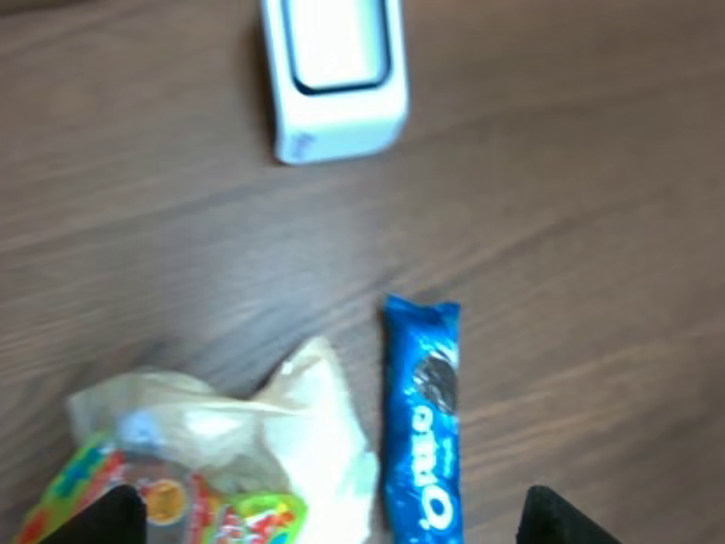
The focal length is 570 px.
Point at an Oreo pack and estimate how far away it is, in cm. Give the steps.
Position in the image: (426, 436)
Opposite edges: (382, 437), (457, 434)
Span in the image = √((457 - 382)² + (437 - 434)²) = 75 px
Real span ≈ 5.3 cm
Distance = focal length × real span / span in the image = 570 × 5.3 / 75 = 40.3 cm
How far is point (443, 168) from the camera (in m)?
0.45
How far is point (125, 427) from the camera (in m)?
0.35
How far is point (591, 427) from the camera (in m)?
0.46
